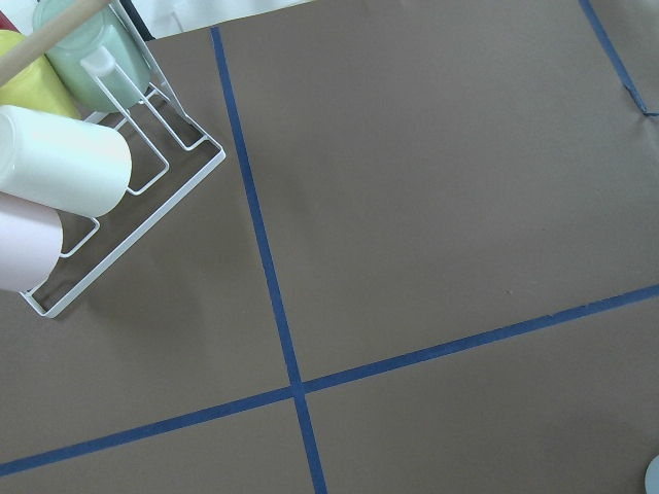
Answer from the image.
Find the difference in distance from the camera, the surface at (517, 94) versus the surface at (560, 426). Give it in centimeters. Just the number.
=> 9.1
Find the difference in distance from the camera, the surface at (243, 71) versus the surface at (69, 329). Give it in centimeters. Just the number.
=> 7.2
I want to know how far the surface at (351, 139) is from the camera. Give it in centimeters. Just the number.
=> 48.4
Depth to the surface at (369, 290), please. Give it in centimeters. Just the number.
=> 44.0
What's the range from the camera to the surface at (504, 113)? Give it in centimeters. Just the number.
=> 48.6
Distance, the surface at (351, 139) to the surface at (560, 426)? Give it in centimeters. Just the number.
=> 32.3
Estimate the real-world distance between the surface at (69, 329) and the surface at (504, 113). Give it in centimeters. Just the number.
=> 46.9
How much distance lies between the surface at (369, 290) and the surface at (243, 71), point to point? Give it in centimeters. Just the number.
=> 27.1
